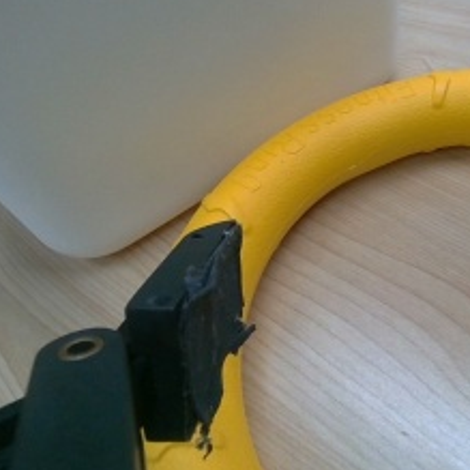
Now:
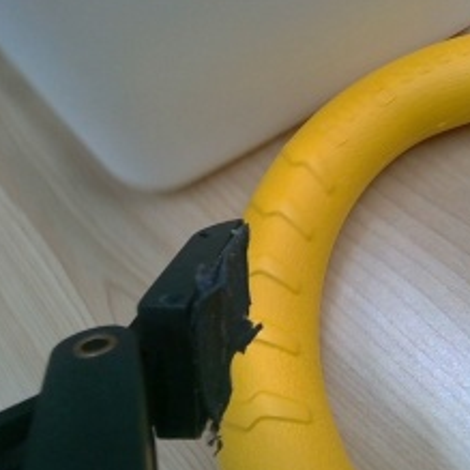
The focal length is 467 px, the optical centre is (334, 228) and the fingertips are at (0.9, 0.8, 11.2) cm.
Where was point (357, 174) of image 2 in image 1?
[274, 217]
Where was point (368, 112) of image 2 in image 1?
[280, 161]
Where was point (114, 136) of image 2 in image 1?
[40, 203]
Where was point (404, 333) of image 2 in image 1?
[332, 363]
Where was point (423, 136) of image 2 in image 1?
[341, 180]
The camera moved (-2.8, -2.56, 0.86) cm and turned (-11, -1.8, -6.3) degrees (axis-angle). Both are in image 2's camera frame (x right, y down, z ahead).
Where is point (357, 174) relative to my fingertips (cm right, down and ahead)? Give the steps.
Match in image 1: (274, 217)
Lens distortion: small
Corrected for the turn = (274, 217) rotated by (11, 1.8, 6.3) degrees = (294, 120)
Shift in x = 294 − 357 = -63 px
Pixels from centre = 294 − 334 = -40 px
Depth = (focal length × move right − pixels from centre × move ahead) ÷ shift = (467 × (-2.8) − (-40) × 0.86) ÷ (-63) = (-1307.6 − (-34.4)) ÷ (-63) = -1273.2 ÷ (-63) = 20.2 cm
Right of the camera = (x − centre x) × depth ÷ focal length = (357 − 334) × 20.2 ÷ 467 = 1.0 cm
Down from the camera = (y − centre y) × depth ÷ focal length = (174 − 228) × 20.2 ÷ 467 = -2.3 cm
Offset = (right, down, depth) − fingertips = (1.0, -2.3, 20.2) − (0.9, 0.8, 11.2) = (0.1, -3.1, 9.0) cm
Between the fingers? no
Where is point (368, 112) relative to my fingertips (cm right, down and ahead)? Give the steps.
Match in image 1: (280, 161)
Lens distortion: small
Corrected for the turn = (280, 161) rotated by (11, 1.8, 6.3) degrees = (306, 61)
Shift in x = 306 − 368 = -62 px
Pixels from centre = 306 − 334 = -28 px
Depth = (focal length × move right − pixels from centre × move ahead) ÷ shift = (467 × (-2.8) − (-28) × 0.86) ÷ (-62) = (-1307.6 − (-24.08)) ÷ (-62) = -1283.52 ÷ (-62) = 20.7 cm
Right of the camera = (x − centre x) × depth ÷ focal length = (368 − 334) × 20.7 ÷ 467 = 1.5 cm
Down from the camera = (y − centre y) × depth ÷ focal length = (112 − 228) × 20.7 ÷ 467 = -5.1 cm
Offset = (right, down, depth) − fingertips = (1.5, -5.1, 20.7) − (0.9, 0.8, 11.2) = (0.6, -5.9, 9.5) cm
Between the fingers? no
